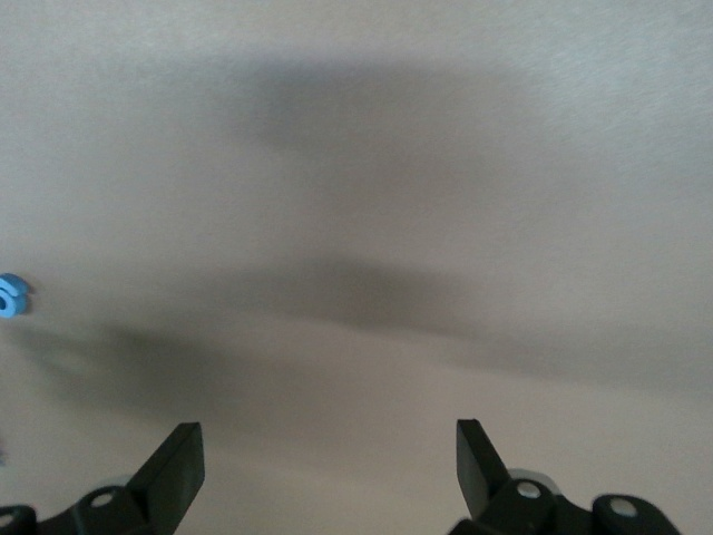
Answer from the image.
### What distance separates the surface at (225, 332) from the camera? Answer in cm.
about 26.7 cm

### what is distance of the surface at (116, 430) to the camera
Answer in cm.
about 32.8 cm

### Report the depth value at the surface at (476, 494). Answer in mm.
about 122 mm

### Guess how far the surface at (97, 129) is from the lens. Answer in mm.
about 234 mm

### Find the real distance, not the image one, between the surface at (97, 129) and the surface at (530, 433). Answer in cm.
about 29.5 cm

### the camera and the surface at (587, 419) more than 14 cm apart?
yes

